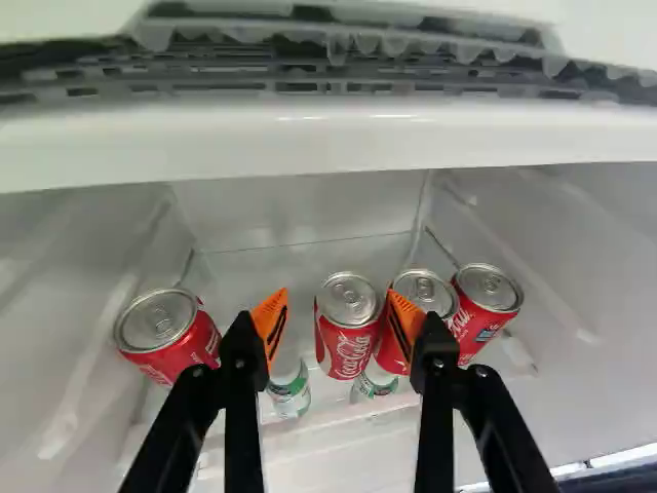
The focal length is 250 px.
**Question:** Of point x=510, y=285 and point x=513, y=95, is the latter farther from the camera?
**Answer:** no

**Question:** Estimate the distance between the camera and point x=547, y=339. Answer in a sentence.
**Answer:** Its depth is about 24.0 cm.

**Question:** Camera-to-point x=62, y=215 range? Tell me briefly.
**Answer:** About 15.8 cm.

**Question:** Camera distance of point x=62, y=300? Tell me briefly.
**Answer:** 15.4 cm, roughly.

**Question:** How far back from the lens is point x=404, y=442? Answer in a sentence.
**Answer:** I'd estimate 34.8 cm.

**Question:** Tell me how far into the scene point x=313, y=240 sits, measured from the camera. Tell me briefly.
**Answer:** 41.1 cm or so.

